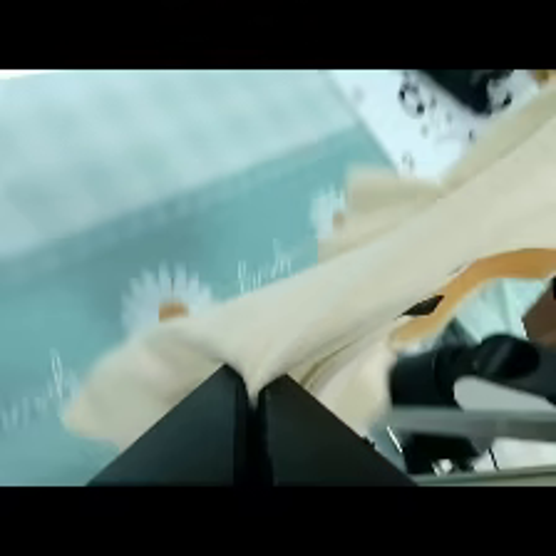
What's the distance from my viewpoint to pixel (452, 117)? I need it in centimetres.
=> 101.7 centimetres.
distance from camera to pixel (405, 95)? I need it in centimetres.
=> 97.6 centimetres.
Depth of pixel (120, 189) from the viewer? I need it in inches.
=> 25.4 inches.
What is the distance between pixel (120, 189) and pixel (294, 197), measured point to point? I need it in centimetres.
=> 23.2 centimetres.
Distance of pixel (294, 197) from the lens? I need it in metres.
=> 0.771 metres.
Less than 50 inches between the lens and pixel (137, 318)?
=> Yes.
